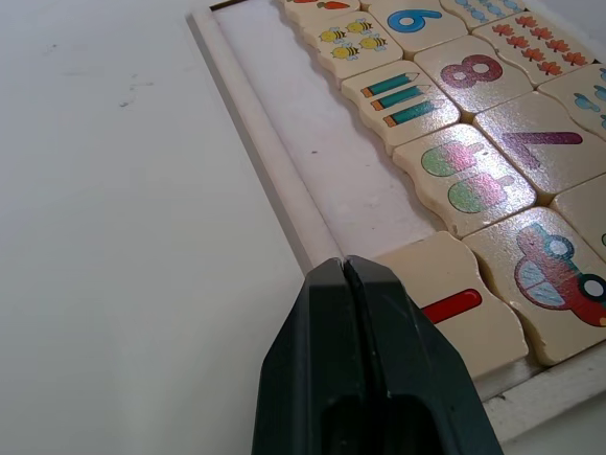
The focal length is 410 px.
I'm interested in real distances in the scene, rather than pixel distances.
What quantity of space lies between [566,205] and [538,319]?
3.7cm

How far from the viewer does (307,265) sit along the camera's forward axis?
0.117m

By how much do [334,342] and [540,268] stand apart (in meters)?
0.067

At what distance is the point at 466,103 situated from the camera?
137 millimetres

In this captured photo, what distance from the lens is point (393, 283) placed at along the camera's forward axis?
0.083 meters

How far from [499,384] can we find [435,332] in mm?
37

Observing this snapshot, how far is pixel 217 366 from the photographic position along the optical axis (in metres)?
0.106

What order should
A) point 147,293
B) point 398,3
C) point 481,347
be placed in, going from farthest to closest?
point 398,3
point 147,293
point 481,347

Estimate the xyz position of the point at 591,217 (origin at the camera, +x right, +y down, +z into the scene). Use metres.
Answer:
(0.079, -0.003, 0.111)

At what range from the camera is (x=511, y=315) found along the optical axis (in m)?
0.100

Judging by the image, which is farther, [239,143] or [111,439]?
[239,143]

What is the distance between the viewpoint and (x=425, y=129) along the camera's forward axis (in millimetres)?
133

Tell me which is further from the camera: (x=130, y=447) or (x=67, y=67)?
(x=67, y=67)

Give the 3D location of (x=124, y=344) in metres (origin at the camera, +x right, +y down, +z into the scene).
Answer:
(-0.049, 0.032, 0.112)

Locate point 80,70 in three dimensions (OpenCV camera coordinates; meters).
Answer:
(-0.097, -0.069, 0.178)

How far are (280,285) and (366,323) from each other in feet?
0.151

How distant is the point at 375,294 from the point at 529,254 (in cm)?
5.4

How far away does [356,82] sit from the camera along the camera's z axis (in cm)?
14.8

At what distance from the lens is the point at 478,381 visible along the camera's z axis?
95 millimetres

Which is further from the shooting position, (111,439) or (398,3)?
(398,3)

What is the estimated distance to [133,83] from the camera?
0.557 ft

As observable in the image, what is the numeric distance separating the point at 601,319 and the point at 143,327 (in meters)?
0.117

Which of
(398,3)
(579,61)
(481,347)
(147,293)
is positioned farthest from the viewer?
(398,3)
